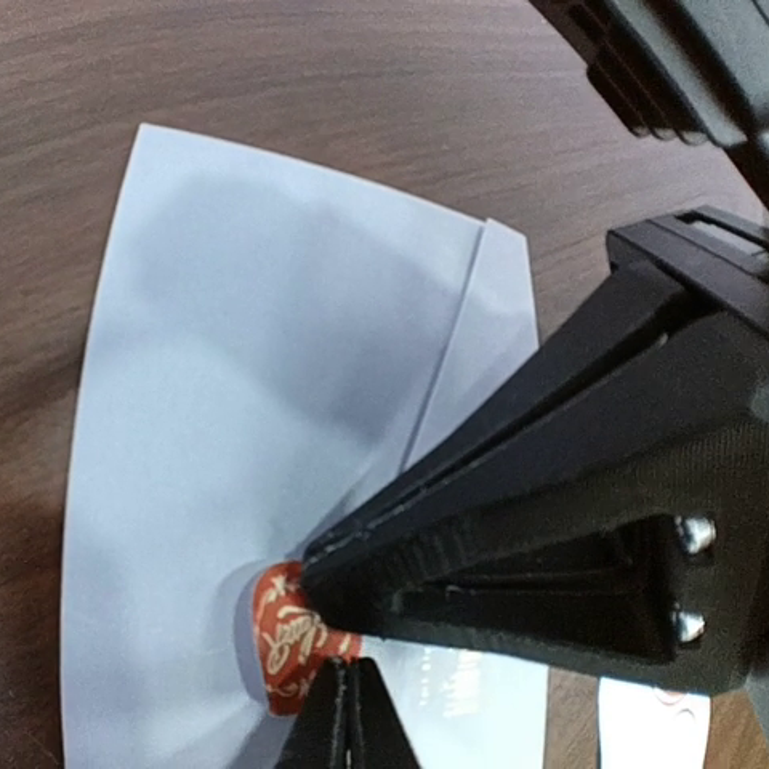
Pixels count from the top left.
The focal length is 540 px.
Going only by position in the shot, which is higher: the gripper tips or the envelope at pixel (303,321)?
the envelope at pixel (303,321)
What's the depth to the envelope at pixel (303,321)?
11.2 cm
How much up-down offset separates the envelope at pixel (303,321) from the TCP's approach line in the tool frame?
5.6 cm up
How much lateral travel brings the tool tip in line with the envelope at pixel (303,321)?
1.0 cm to the left
